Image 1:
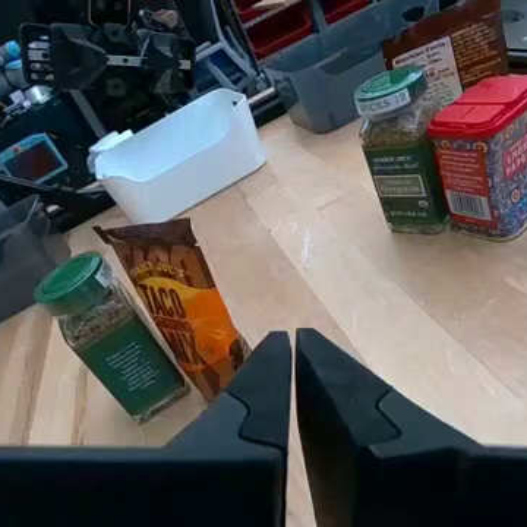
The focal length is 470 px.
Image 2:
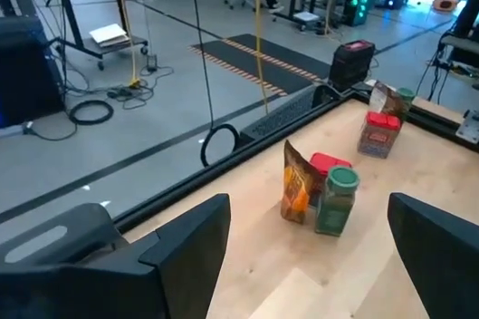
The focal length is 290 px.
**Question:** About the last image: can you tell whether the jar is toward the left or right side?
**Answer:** Right

